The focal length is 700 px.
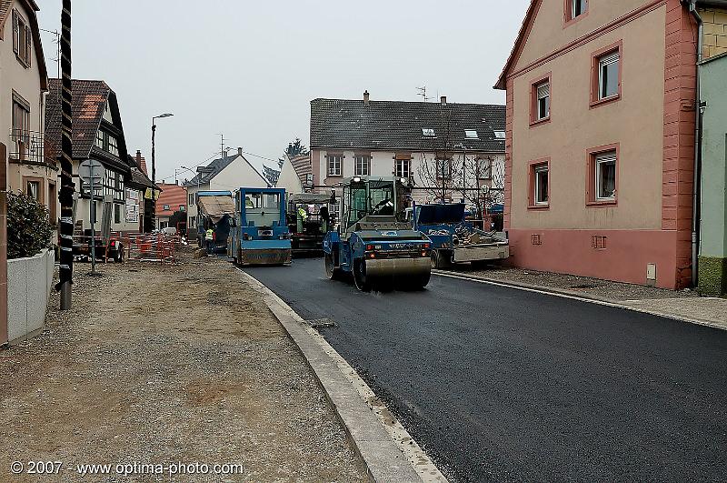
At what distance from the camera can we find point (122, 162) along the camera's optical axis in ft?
150

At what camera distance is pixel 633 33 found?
17.0 m

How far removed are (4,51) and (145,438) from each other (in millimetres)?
20784

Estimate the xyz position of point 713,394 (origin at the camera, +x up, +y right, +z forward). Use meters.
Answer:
(-1.35, 3.10, 6.18)

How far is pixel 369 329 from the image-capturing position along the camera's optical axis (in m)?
10.2

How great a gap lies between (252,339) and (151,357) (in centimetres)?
161

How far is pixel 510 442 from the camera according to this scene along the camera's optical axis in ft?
16.1

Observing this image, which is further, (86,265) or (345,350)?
(86,265)

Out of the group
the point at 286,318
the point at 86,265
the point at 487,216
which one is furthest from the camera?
the point at 487,216

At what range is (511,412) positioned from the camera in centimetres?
566

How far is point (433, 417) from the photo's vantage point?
5.55 m

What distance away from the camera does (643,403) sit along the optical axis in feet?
19.4

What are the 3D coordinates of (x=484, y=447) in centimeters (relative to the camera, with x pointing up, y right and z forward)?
(-142, 83, 479)

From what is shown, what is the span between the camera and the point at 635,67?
16844mm

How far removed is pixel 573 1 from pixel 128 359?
1715 centimetres

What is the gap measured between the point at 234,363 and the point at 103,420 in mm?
2263

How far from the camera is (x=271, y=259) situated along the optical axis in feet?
88.1

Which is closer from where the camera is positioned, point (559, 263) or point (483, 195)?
point (559, 263)

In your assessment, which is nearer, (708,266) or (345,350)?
(345,350)

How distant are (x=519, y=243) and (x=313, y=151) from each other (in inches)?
1261

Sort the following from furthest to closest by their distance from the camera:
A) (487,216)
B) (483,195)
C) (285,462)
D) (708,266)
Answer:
(483,195)
(487,216)
(708,266)
(285,462)

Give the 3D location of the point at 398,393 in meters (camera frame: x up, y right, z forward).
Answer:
(-1.38, 0.32, 6.33)

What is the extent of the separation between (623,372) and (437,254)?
52.6 feet
